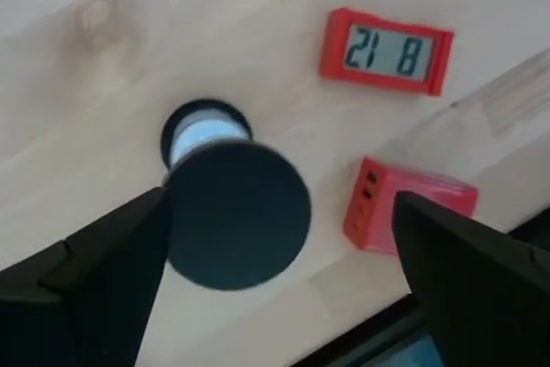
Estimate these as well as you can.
1. Pushing the red timer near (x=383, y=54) from its right side in the image, would it travel toward the edge or the middle of the photo?
the middle
2. With scissors working up from the picture's bottom, which of the red timer or the red block near (x=383, y=179) do they reach first?
the red block
